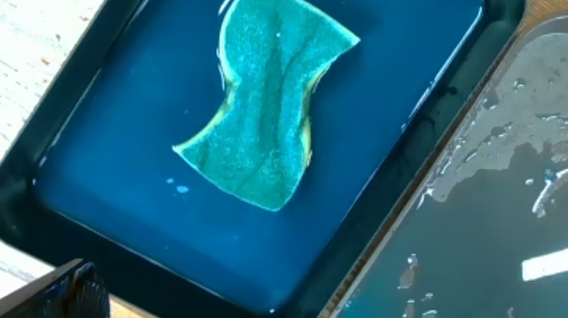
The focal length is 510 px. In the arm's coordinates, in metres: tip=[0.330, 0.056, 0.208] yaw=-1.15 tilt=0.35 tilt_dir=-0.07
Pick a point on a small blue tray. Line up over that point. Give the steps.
Small blue tray: at (63, 213)
Spot straight below the gripper: (300, 117)
Error right in the image ≈ -0.136 m
Error up in the image ≈ -0.059 m
Image right, in the arm's axes = (cos(yaw), sin(yaw)) = (cos(-1.15), sin(-1.15)) = (0.408, -0.913)
Image up, in the arm's axes = (-sin(yaw), cos(yaw)) = (0.913, 0.408)
Move = error right · image right + error up · image up = -0.136 · (0.408, -0.913) + (-0.059) · (0.913, 0.408) = (-0.109, 0.100) m
New position = tip + move = (0.330, 0.056) + (-0.109, 0.100) = (0.221, 0.156) m
Length of the move = √((-0.109)² + 0.100²) = 0.148 m
Lined up before the move (within 0.02 m)? 0.148 ≥ 0.02, so no
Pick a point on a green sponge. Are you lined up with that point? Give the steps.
Green sponge: at (269, 91)
Spot straight below the gripper: (300, 117)
Error right in the image ≈ -0.016 m
Error up in the image ≈ 0.015 m
Image right, in the arm's axes = (cos(yaw), sin(yaw)) = (cos(-1.15), sin(-1.15)) = (0.408, -0.913)
Image up, in the arm's axes = (-sin(yaw), cos(yaw)) = (0.913, 0.408)
Move = error right · image right + error up · image up = -0.016 · (0.408, -0.913) + 0.015 · (0.913, 0.408) = (0.007, 0.021) m
New position = tip + move = (0.330, 0.056) + (0.007, 0.021) = (0.337, 0.077) m
Length of the move = √(0.007² + 0.021²) = 0.022 m
Lined up (within 0.02 m)? 0.022 ≥ 0.02, so no
